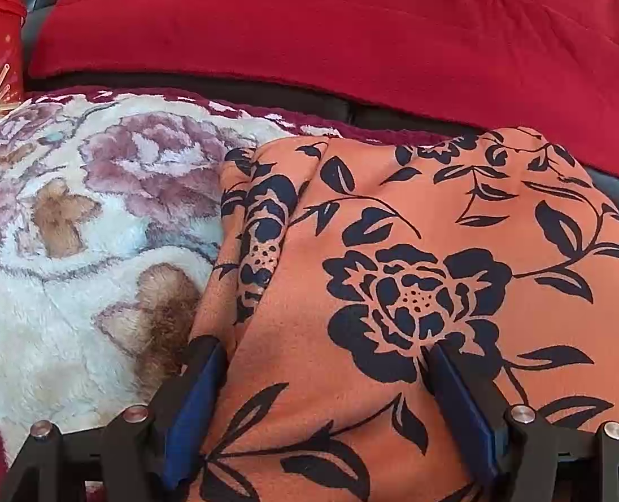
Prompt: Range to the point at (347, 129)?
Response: Looks like 34.4 cm.

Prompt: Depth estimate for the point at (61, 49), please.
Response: 35.4 cm, roughly.

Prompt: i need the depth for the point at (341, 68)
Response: It's about 38.0 cm away.

